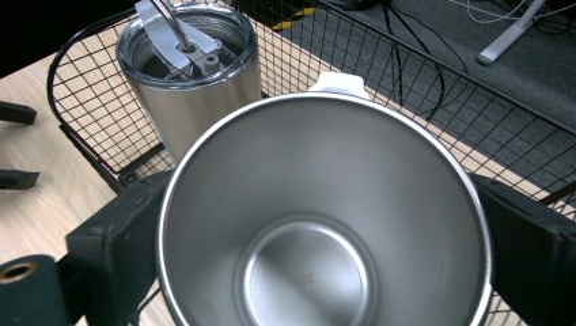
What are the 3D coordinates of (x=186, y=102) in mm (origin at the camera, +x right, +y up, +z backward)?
(-60, 36, -176)

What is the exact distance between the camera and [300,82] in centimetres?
41.9

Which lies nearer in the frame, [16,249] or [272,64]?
[16,249]

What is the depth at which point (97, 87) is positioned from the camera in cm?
40.2

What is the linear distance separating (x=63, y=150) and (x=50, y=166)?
0.076 ft

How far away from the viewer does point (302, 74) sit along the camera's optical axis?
426mm

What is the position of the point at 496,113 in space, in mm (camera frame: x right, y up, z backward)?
(920, 217, -1290)

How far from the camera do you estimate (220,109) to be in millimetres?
189

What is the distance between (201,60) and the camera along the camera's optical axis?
0.621 ft

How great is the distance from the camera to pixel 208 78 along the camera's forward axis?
0.558 ft

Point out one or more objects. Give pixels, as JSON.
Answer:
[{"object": "open steel cup", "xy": [326, 224]}]

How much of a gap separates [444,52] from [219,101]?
1.646 metres

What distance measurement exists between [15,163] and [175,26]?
0.301 m

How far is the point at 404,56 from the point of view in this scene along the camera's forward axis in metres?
1.470

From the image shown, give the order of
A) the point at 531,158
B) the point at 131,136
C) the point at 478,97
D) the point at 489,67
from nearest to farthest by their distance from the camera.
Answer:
the point at 131,136, the point at 531,158, the point at 478,97, the point at 489,67

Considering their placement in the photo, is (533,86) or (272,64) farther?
(533,86)

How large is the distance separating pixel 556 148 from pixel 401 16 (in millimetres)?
991

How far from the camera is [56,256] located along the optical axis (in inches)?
11.25
